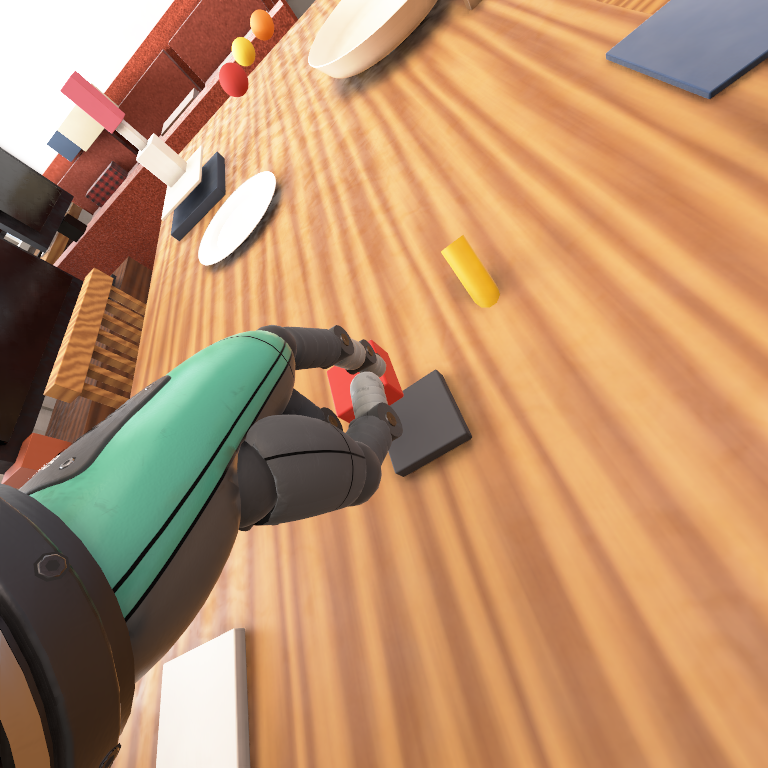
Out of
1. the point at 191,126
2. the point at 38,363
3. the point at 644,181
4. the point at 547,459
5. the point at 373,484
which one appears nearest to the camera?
the point at 373,484

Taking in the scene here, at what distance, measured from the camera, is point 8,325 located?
5.872ft

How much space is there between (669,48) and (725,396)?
1.277 feet

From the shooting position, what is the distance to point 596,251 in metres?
0.37

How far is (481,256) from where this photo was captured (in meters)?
0.45

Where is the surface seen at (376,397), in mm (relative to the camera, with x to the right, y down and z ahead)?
(-3, 6, 170)

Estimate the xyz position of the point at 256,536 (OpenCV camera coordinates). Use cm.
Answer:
(-15.1, 18.0, 46.6)

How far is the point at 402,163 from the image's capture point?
62.5 centimetres

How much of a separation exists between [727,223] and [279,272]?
2.004 ft

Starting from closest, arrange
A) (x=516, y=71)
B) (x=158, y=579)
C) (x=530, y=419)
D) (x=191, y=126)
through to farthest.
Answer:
(x=158, y=579)
(x=530, y=419)
(x=516, y=71)
(x=191, y=126)

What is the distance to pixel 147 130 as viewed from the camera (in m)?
2.99

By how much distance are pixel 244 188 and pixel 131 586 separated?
1064 millimetres

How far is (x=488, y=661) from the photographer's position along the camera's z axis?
0.927 feet

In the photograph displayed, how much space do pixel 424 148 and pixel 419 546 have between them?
0.57 m

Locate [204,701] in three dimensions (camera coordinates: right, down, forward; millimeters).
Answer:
(-178, 315, 391)

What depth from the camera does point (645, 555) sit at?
0.26 metres

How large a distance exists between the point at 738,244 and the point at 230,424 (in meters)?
0.39

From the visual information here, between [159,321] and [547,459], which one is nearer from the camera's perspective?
[547,459]

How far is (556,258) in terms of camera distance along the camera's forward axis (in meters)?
0.39

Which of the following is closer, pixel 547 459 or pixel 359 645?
pixel 547 459

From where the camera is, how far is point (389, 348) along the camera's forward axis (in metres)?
0.47

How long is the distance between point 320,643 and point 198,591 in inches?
13.84

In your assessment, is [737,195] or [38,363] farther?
[38,363]
